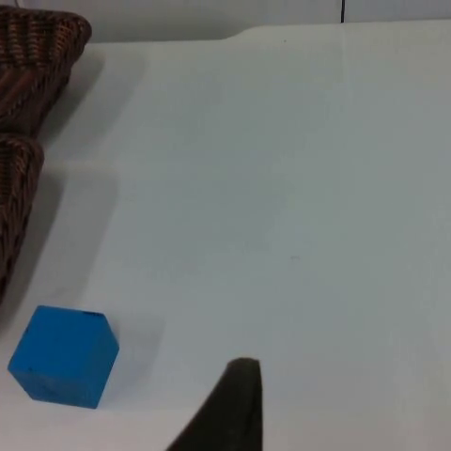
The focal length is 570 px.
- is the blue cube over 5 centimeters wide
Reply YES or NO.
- YES
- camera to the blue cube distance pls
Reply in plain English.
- The distance from the camera to the blue cube is 38.0 centimeters.
